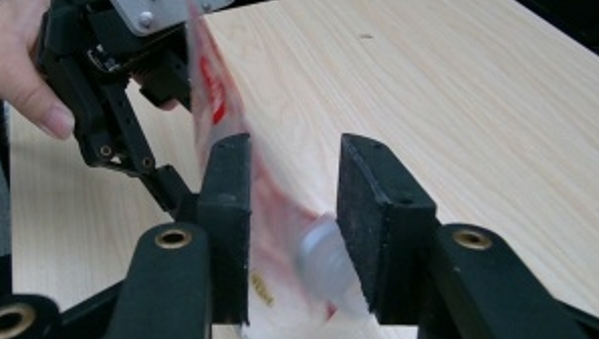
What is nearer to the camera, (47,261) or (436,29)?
(47,261)

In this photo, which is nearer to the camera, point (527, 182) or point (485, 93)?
point (527, 182)

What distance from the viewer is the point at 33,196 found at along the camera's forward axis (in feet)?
1.082

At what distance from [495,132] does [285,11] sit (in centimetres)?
26.9

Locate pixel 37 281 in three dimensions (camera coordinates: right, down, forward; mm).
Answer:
(-182, 78, 290)

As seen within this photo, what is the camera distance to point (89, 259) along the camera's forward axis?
30.3cm

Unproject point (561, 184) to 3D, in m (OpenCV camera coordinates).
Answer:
(0.213, 0.012, 0.380)

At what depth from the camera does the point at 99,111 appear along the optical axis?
209mm

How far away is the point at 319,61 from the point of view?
0.459 m

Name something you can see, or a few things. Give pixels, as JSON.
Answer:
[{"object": "pouch", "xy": [275, 265]}]

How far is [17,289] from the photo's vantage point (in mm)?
285

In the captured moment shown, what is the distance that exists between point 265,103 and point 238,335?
0.704 ft

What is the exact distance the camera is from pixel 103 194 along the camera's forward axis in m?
0.336

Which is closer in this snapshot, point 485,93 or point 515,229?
point 515,229

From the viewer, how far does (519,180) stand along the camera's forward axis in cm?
38.0

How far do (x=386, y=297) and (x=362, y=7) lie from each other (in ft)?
1.648

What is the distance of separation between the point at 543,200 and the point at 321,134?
0.184 meters

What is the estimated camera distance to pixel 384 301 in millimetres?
84
